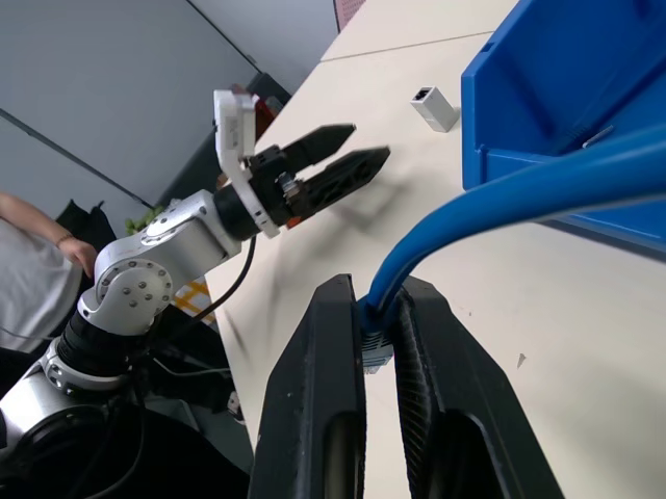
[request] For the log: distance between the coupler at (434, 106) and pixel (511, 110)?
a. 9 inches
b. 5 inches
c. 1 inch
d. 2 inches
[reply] b. 5 inches
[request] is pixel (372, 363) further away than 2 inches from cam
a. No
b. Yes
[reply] b. Yes
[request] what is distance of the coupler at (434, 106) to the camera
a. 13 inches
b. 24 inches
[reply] a. 13 inches
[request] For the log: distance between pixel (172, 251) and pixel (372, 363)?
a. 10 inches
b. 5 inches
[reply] a. 10 inches
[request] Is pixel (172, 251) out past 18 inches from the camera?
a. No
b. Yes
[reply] a. No
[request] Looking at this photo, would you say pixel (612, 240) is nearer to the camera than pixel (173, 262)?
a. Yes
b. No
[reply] a. Yes
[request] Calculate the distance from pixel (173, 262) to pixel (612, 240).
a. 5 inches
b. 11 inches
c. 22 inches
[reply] b. 11 inches
